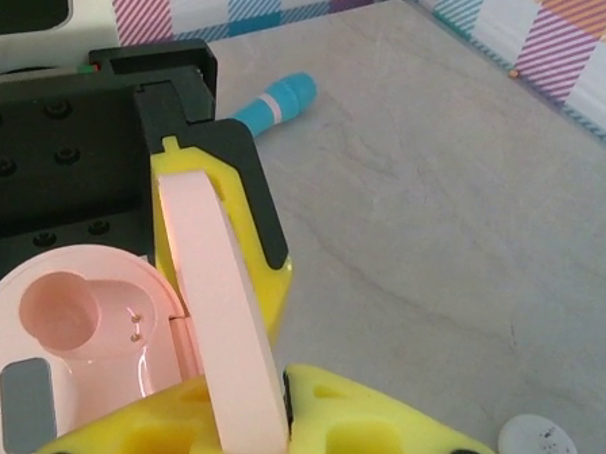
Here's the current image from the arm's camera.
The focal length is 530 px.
Working left-to-right across the frame, which of the raised lid located at (x=215, y=303) and the small white round nub located at (x=540, y=451) gets handled last, the raised lid located at (x=215, y=303) or the small white round nub located at (x=540, y=451)?
The small white round nub
If the small white round nub located at (x=540, y=451) had been mistakenly moved to exactly where the raised lid located at (x=215, y=303) is, which way would it need to go back in the image, left or right?
Right
